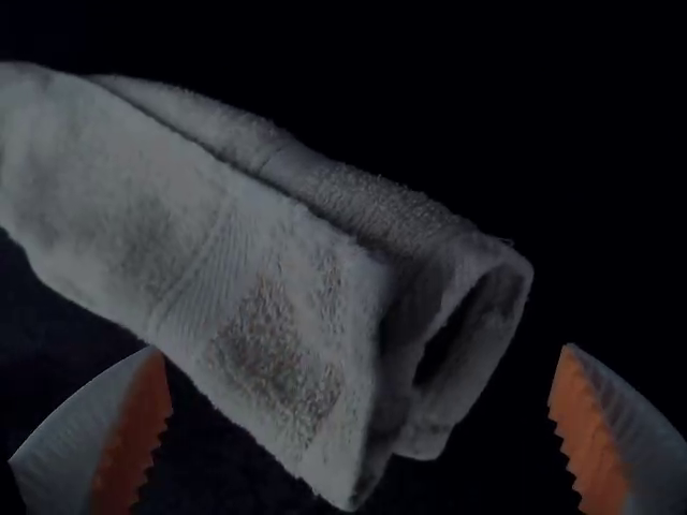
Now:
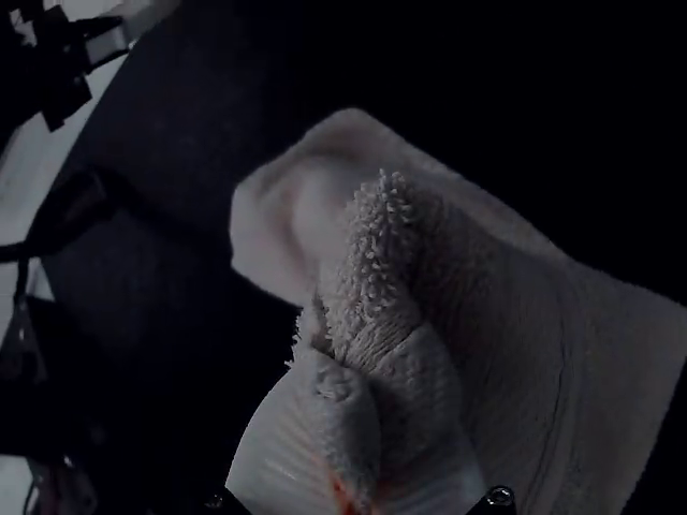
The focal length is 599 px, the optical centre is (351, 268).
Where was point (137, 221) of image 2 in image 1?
out of view
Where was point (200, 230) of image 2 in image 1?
out of view
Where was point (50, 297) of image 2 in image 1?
out of view
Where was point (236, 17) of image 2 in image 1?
out of view
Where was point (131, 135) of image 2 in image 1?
out of view
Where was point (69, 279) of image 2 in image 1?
out of view
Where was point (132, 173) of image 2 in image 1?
out of view
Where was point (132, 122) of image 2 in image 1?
out of view
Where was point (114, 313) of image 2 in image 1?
out of view
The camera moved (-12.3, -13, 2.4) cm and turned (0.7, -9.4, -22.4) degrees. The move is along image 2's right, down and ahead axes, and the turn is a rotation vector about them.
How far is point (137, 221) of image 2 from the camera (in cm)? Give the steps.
Match in image 1: out of view, so can't triangulate
Estimated depth ≈ 44.2 cm
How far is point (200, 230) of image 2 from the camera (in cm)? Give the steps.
Match in image 1: out of view, so can't triangulate
Estimated depth ≈ 39.3 cm
